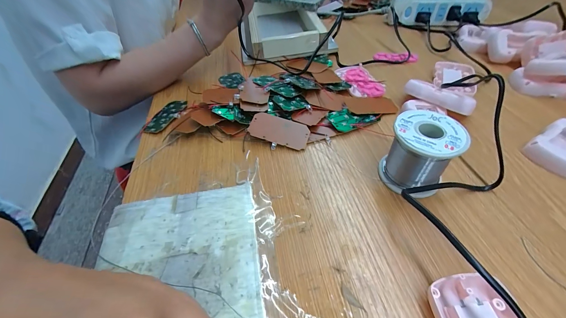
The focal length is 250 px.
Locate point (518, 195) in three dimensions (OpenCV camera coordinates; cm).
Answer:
(23.7, 3.7, 25.0)

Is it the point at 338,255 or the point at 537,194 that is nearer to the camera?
the point at 338,255

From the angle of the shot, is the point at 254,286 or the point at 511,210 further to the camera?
the point at 511,210

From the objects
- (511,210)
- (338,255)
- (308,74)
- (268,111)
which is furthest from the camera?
(308,74)

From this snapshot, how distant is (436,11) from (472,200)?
1.562ft

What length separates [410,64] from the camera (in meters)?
0.45

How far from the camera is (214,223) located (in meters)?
0.24

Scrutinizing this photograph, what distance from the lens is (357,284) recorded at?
20.0cm

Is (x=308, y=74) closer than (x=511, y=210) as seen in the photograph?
No

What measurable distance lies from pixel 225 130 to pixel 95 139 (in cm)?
39.5

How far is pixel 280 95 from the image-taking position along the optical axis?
349 millimetres

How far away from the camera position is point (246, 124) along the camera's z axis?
0.32 meters

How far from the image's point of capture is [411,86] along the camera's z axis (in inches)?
13.12

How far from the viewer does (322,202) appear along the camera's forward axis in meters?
0.25

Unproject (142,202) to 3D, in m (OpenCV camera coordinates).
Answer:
(-0.145, 0.045, 0.256)

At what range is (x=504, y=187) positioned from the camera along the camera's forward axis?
0.26 meters

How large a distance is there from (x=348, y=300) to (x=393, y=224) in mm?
83

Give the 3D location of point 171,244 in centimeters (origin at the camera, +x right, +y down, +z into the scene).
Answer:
(-10.1, 7.7, 22.4)

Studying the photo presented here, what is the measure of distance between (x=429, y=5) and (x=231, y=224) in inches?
24.11

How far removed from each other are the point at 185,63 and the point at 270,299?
0.40 meters

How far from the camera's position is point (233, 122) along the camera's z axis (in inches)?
12.98

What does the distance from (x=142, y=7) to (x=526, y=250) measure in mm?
594

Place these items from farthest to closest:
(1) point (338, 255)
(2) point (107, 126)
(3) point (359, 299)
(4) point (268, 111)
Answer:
(2) point (107, 126) → (4) point (268, 111) → (1) point (338, 255) → (3) point (359, 299)
